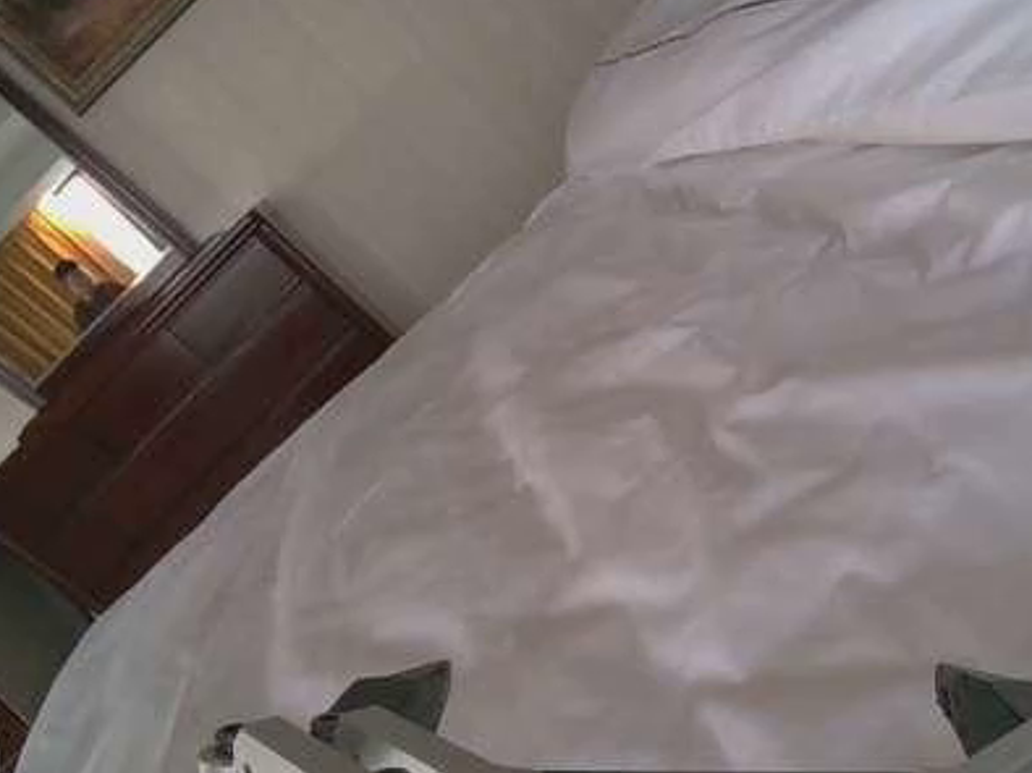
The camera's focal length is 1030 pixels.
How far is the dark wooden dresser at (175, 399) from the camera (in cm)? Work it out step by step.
Real size ≈ 113.3 cm
Edge pixels: (13, 550), (316, 268)
Apparent size = √((316 - 13)² + (550 - 268)²) = 414 px
Distance = focal length × real size / apparent size = 1030 × 113.3 / 414 = 281.9 cm
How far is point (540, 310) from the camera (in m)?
0.974
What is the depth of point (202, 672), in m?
0.940
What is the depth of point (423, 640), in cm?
66.8
